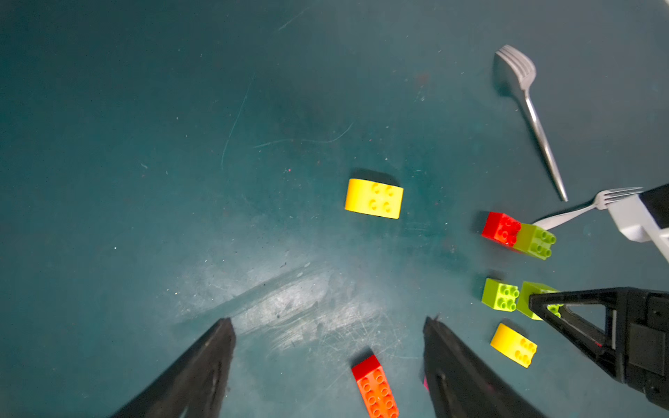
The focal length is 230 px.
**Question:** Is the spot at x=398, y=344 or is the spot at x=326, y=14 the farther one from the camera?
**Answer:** the spot at x=398, y=344

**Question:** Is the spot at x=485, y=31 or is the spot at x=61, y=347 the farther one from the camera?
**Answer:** the spot at x=485, y=31

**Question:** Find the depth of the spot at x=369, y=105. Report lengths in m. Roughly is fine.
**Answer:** about 0.26 m

